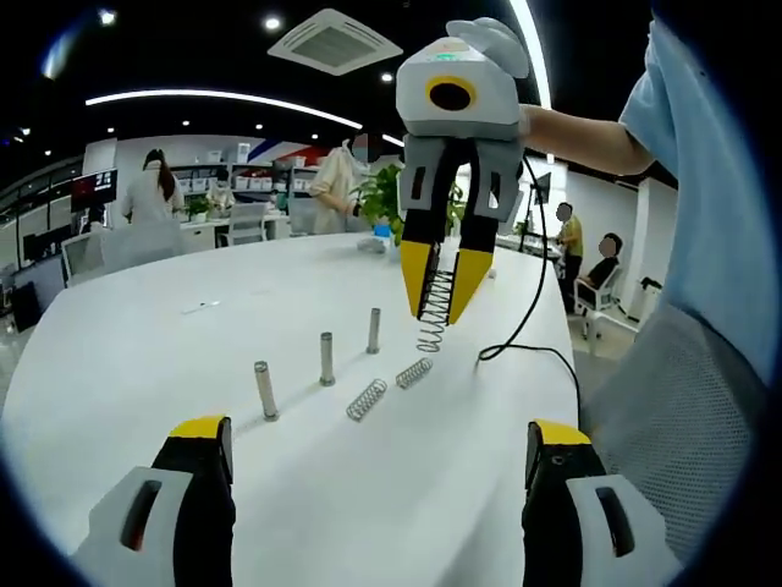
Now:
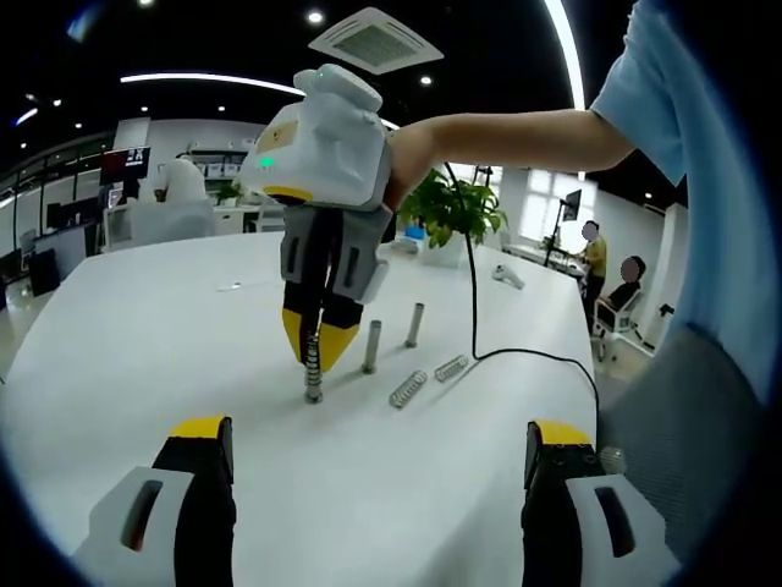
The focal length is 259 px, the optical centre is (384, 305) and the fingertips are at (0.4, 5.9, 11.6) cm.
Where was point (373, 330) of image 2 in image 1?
[324, 343]
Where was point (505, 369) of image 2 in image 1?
[474, 367]
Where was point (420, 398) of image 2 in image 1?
[381, 407]
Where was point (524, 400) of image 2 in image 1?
[496, 397]
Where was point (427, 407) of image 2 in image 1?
[389, 416]
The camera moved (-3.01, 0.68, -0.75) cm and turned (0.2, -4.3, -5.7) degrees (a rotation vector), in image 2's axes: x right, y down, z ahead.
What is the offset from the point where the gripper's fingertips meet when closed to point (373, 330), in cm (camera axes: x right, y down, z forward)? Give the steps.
In image 1: (324, 343)
Lens distortion: small
Corrected for the turn = (324, 343) rotated by (-0.2, 4.3, 5.7) degrees = (341, 338)
Disparity in x = 341 - 373 = -32 px
Pixels from centre = 341 - 384 = -43 px
Depth = (focal length * move right - pixels from centre * move ahead) / disparity = (259 * (-3.01) - (-43) * (-0.75)) / (-32) = (-779.59 - 32.25) / (-32) = -811.84 / (-32) = 25.4 cm
Right of the camera = (x - centre x) * depth / focal length = (373 - 384) * 25.4 / 259 = -1.1 cm
Down from the camera = (y - centre y) * depth / focal length = (330 - 305) * 25.4 / 259 = 2.5 cm
Offset = (right, down, depth) - fingertips = (-1.1, 2.5, 25.4) - (0.4, 5.9, 11.6) = (-1.5, -3.4, 13.8) cm
Between the fingers? no
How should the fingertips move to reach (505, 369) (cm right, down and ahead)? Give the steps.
In image 1: (474, 367)
Lens distortion: too large to triangulate
Depth ~ 30.8 cm
Right of the camera ~ 16.0 cm
Down from the camera ~ 8.5 cm
Offset = (right, down, depth) - fingertips = (16.0, 8.5, 30.8) - (0.4, 5.9, 11.6) = (15.6, 2.6, 19.2) cm
Between the fingers? no
